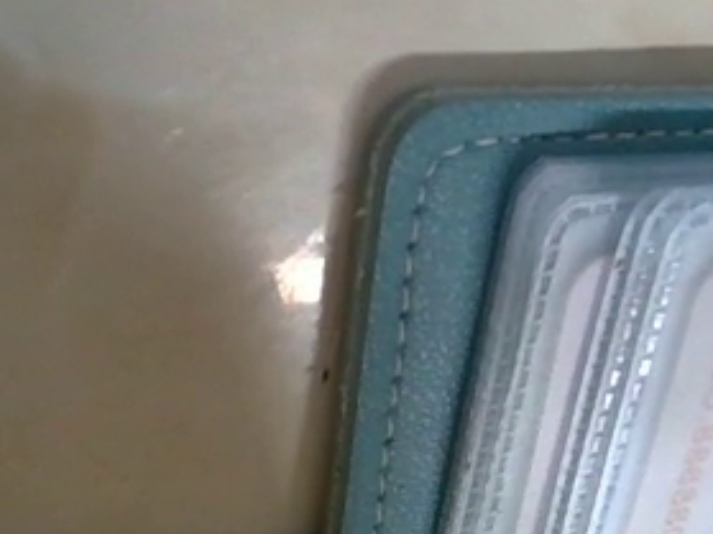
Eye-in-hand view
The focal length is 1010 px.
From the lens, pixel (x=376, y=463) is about 8cm away.
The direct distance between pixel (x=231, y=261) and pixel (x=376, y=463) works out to 2cm.
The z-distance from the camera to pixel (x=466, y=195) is 8cm.
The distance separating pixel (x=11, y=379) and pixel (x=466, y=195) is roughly 4cm.
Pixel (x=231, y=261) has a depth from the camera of 7cm.
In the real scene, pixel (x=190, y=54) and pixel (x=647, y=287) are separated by 4cm, point to point.
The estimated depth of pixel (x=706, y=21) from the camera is 8cm.
